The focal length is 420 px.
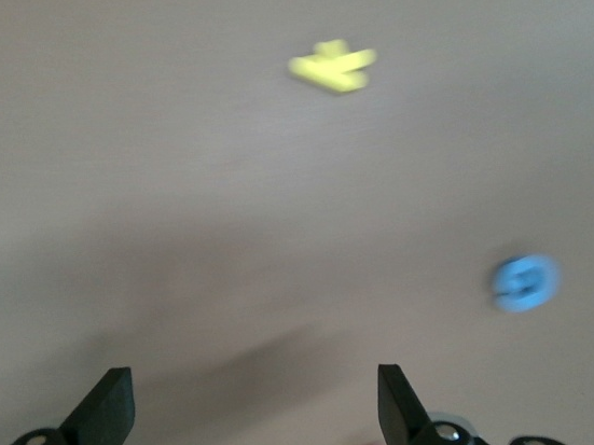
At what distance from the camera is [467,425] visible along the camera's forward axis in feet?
0.847

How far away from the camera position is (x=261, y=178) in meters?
0.225

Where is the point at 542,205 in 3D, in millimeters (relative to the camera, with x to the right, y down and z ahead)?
(148, -10, 255)

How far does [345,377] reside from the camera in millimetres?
242

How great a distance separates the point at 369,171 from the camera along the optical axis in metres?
0.234

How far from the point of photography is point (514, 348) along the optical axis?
0.260m

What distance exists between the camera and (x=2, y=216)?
20.4 cm

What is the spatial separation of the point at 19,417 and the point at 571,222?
334 mm

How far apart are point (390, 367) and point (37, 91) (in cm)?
20.8

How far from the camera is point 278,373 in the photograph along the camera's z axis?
23.5 centimetres

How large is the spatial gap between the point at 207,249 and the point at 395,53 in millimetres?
149

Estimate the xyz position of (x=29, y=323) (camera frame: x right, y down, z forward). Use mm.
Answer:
(-139, 53, 210)

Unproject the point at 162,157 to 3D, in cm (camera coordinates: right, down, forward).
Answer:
(-7.0, -3.4, 21.5)

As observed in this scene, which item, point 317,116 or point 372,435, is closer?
point 317,116

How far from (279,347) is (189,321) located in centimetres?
5.2

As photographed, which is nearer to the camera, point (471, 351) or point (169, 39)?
point (169, 39)

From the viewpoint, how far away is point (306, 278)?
233 millimetres

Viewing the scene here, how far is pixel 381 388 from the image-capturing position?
14.3cm

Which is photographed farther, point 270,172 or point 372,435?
point 372,435

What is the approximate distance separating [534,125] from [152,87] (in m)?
0.218

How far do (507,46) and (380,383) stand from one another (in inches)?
8.13
